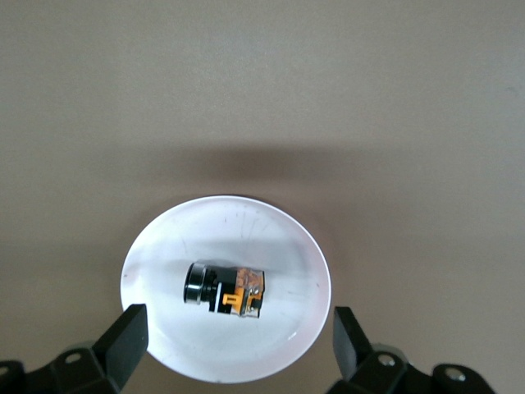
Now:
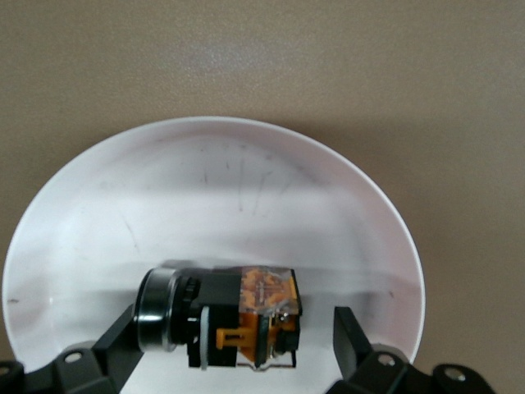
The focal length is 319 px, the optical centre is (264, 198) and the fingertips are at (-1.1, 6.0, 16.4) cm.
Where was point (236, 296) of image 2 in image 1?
[234, 280]
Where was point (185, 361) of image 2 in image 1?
[207, 308]
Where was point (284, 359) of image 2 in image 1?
[253, 313]
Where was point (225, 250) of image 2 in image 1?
[230, 256]
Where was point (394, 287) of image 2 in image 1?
[319, 282]
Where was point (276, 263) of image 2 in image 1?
[256, 265]
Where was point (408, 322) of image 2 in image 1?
[324, 299]
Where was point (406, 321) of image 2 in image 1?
[323, 298]
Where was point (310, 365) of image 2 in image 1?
[267, 317]
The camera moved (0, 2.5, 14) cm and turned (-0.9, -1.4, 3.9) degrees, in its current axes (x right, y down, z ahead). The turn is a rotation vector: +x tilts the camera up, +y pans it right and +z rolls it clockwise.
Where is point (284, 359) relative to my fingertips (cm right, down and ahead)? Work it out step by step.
In image 1: (253, 313)
Lens distortion: small
Corrected for the turn = (253, 313) rotated by (0.9, 1.4, -3.9) degrees = (268, 308)
Parallax in y = 308 - 359 = -51 px
Pixels from centre = 308 - 198 = 110 px
Depth = (focal length · move down - pixels from centre · move ahead) / parallax = (319 · 2.5 - 110 · 14) / (-51) = (797.5 - 1540) / (-51) = -742.5 / (-51) = 14.6 cm
Right of the camera = (x - centre x) · depth / focal length = (284 - 264) · 14.6 / 319 = 0.9 cm
Down from the camera = (y - centre y) · depth / focal length = (359 - 198) · 14.6 / 319 = 7.4 cm
From the fingertips = (right, down, depth) - fingertips = (0.9, 7.4, 14.6) - (-1.1, 6.0, 16.4) = (2.0, 1.4, -1.8) cm
Between the fingers? maybe
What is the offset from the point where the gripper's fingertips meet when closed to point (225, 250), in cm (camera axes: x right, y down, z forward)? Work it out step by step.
In image 1: (230, 256)
Lens distortion: small, but the point shifts too little to triangulate reliably
Depth ≈ 15.0 cm
Right of the camera = (x - centre x) · depth / focal length = (225 - 264) · 15.0 / 319 = -1.8 cm
Down from the camera = (y - centre y) · depth / focal length = (250 - 198) · 15.0 / 319 = 2.4 cm
From the fingertips = (right, down, depth) - fingertips = (-1.8, 2.4, 15.0) - (-1.1, 6.0, 16.4) = (-0.7, -3.6, -1.4) cm
Between the fingers? no
